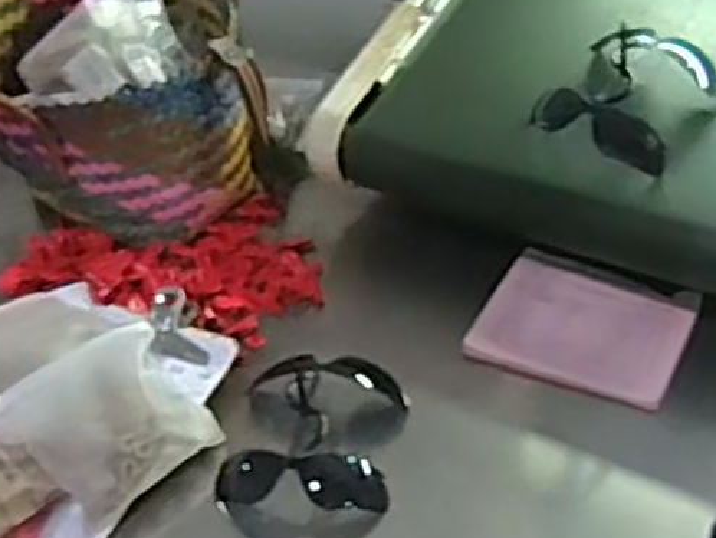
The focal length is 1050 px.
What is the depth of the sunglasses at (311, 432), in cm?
84.1
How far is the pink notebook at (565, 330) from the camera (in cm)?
91.7
